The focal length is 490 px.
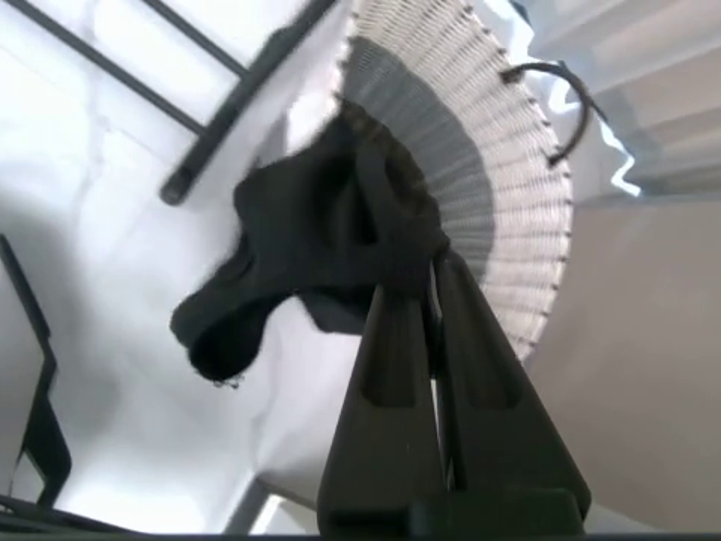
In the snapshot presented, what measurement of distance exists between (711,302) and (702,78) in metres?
0.582

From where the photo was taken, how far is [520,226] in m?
0.749

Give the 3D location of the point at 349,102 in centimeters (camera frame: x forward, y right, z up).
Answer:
(85.3, -1.9, 29.2)

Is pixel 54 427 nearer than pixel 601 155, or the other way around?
pixel 54 427

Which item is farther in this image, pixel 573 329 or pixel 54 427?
pixel 573 329

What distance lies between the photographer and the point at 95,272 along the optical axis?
31.30 inches

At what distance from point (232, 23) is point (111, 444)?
76.8 centimetres

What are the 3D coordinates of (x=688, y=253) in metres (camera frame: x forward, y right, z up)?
(1.109, 0.771, 0.041)

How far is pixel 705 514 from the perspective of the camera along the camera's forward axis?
2.823 feet

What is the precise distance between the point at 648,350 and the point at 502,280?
0.555m

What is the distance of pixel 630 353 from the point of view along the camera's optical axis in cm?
109.4

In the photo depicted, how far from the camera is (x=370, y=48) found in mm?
733

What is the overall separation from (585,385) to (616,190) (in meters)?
0.717

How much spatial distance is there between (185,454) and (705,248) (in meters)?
1.182

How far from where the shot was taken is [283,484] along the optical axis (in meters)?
0.940

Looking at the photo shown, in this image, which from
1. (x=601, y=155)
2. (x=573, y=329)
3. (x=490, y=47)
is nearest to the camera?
(x=490, y=47)

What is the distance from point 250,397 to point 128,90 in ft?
1.875

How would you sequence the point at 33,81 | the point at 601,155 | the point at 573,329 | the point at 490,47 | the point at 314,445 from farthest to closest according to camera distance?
1. the point at 601,155
2. the point at 573,329
3. the point at 314,445
4. the point at 33,81
5. the point at 490,47

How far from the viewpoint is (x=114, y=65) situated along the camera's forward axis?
2.666 feet

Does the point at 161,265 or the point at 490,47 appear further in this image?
the point at 161,265

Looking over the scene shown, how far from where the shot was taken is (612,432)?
1.041 meters

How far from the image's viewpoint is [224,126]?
87.5cm

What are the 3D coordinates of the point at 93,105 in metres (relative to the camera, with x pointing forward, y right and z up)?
(0.797, -0.429, 0.265)
